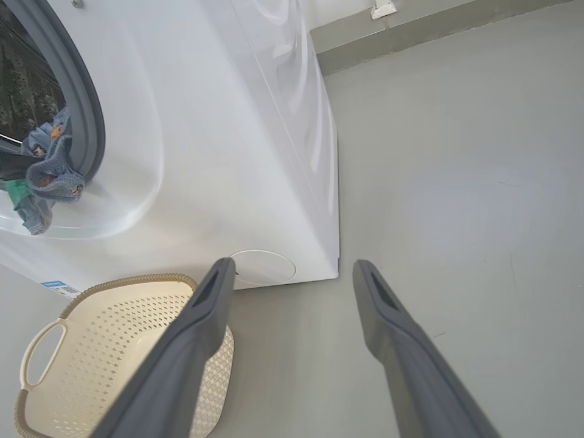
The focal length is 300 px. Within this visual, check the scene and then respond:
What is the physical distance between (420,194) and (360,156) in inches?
6.21

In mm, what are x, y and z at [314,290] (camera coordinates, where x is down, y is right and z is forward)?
(110, 35, 468)

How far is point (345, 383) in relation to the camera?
375mm

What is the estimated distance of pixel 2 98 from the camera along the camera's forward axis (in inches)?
18.75

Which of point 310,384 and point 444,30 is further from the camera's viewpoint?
point 444,30

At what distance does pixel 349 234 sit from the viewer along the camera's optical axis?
1.665 feet

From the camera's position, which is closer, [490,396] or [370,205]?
[490,396]

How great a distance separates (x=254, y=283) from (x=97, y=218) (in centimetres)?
24.7

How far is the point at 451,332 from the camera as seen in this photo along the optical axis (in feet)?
1.199

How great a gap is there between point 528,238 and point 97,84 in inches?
20.67

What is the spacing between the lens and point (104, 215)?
38.7 cm

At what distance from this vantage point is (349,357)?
0.392 m

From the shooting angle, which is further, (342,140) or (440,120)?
(342,140)

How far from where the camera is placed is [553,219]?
39.8 cm

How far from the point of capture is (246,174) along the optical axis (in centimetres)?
29.4

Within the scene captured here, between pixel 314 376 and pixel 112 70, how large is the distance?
405 millimetres

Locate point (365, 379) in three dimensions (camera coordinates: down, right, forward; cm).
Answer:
(19.8, 9.0, 36.9)

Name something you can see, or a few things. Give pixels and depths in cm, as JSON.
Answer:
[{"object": "basket", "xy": [97, 340], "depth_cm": 49.4}, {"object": "clothes", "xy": [50, 176], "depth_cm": 30.5}, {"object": "round white cap", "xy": [263, 267], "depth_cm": 43.9}]
